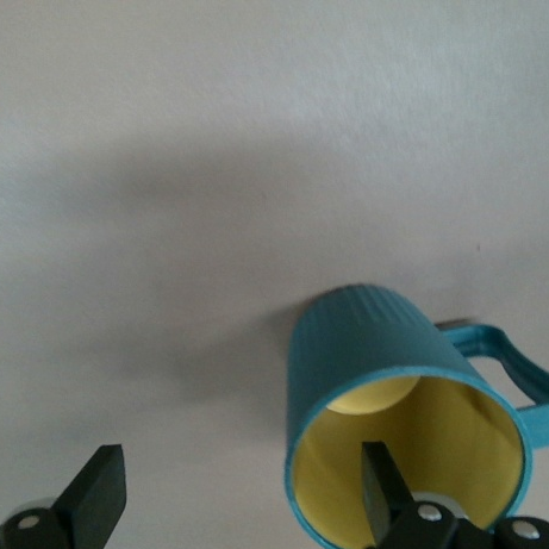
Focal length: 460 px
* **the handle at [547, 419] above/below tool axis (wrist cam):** Up 8 millimeters
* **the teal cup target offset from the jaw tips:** Right 45 millimeters; up 31 millimeters; back 6 millimeters
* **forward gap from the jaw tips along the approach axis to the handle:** 11 millimeters
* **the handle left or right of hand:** Right
